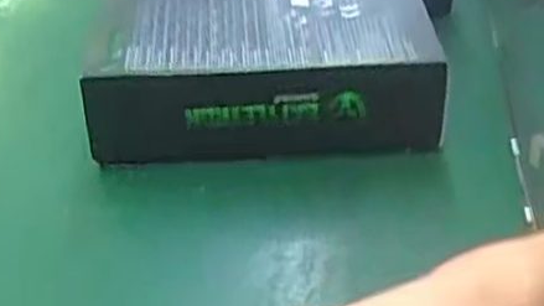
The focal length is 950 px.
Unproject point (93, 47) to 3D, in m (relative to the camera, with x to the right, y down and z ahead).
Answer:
(-0.090, -0.053, 0.485)

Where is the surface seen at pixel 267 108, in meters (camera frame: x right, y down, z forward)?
(-0.002, -0.022, 0.482)

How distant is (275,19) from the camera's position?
1.705 feet

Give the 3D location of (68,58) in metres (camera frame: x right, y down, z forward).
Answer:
(-0.102, -0.047, 0.484)

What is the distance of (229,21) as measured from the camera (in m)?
0.510

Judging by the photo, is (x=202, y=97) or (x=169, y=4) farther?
(x=169, y=4)

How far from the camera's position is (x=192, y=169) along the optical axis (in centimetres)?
49.8

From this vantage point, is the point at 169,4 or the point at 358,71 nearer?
the point at 358,71

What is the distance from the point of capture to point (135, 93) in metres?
0.476

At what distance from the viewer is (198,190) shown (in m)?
0.507

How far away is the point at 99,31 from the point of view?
496 mm

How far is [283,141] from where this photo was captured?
493 millimetres

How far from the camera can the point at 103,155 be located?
0.489 metres

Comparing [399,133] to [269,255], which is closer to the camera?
[269,255]

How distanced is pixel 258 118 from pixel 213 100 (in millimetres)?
24

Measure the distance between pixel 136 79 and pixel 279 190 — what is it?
10.2cm

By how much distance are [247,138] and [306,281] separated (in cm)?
9.8

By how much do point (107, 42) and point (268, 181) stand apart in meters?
0.111

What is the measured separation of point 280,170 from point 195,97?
0.203 ft

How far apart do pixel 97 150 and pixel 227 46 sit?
0.279 feet

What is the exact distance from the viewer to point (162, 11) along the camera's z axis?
52.0cm
